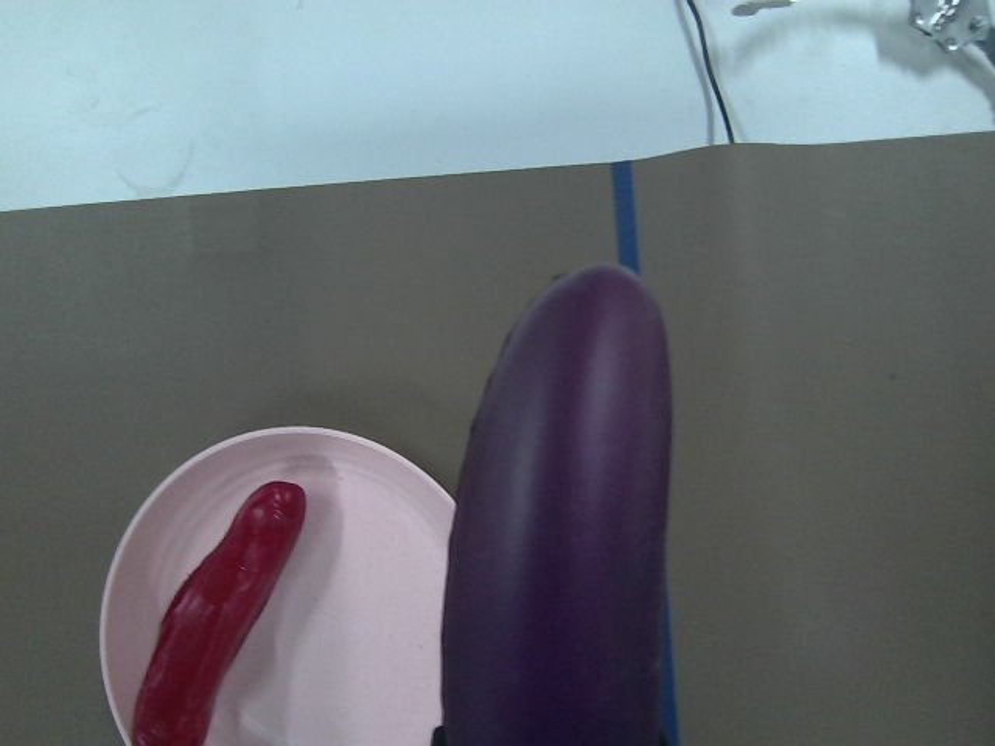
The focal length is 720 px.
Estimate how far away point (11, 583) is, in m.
0.389
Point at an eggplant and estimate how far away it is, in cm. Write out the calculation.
Position in the image: (568, 529)
Endpoints: (455, 503), (668, 511)
Size in pixels = √((668 - 455)² + (511 - 503)²) = 213 px
Actual size ≈ 3.9 cm
Distance from the camera = focal length · actual size / size in pixels = 720 · 3.9 / 213 = 13.2 cm
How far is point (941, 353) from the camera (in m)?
0.342
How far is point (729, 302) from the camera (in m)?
0.354
